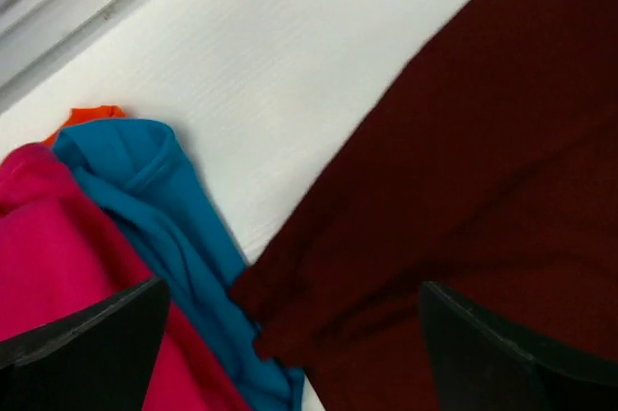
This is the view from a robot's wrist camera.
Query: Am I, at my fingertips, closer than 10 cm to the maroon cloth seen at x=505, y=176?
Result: no
